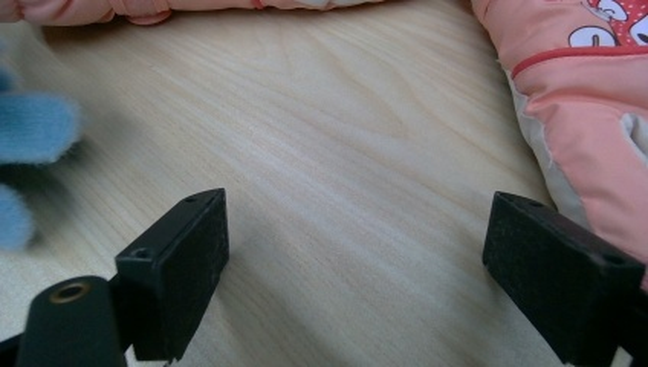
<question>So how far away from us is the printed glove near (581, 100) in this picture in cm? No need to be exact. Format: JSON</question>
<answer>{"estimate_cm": 10}</answer>
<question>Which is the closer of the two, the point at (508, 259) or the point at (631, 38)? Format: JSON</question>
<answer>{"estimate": "point at (508, 259)"}</answer>
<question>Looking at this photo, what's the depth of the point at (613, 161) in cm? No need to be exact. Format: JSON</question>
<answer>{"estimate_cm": 9}</answer>
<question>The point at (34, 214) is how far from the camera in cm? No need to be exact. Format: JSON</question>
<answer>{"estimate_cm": 11}</answer>
